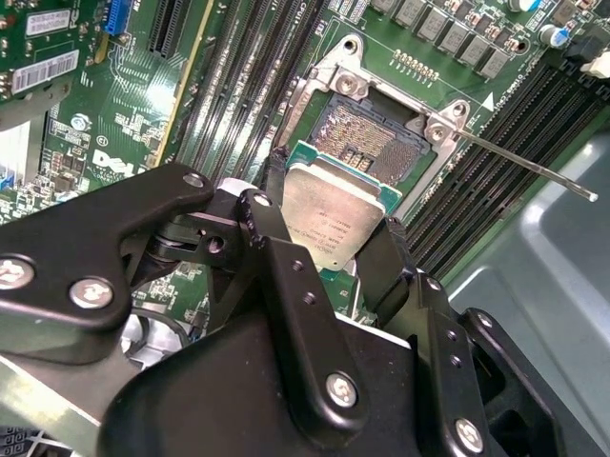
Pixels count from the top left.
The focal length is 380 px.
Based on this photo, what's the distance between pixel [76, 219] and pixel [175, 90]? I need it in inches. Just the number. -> 4.2
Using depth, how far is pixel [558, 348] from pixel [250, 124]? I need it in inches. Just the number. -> 6.3
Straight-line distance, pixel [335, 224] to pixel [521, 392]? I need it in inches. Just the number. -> 3.2
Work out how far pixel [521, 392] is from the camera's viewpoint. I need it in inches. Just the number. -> 3.7
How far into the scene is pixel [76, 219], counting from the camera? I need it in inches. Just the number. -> 2.9
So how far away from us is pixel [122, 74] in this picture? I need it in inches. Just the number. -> 6.3
